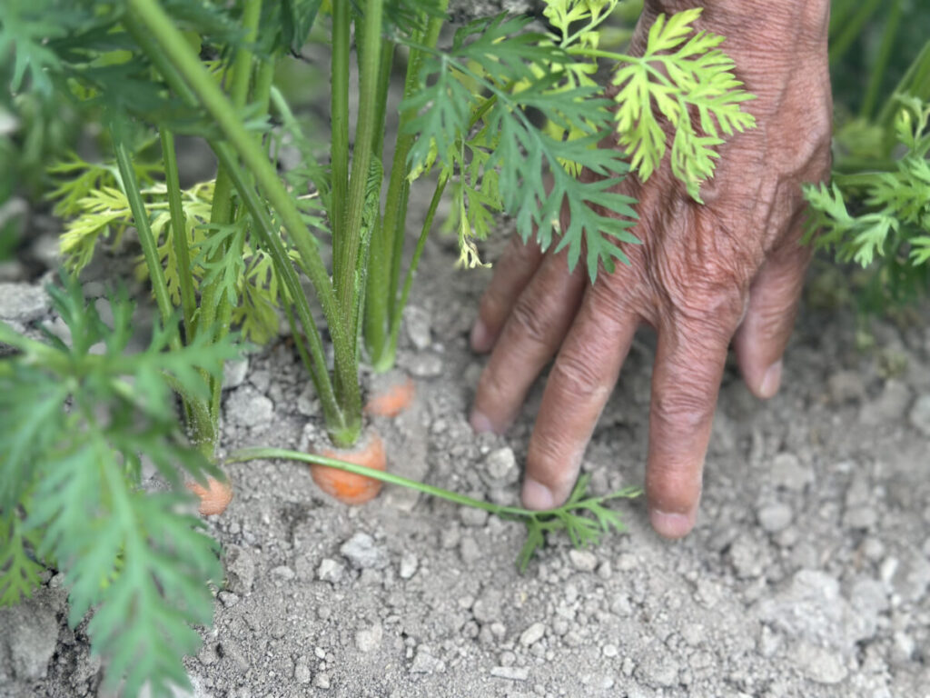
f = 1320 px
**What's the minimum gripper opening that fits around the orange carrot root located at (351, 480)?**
The orange carrot root located at (351, 480): about 2.4 cm.

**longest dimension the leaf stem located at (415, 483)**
It's about 13.0 cm long.

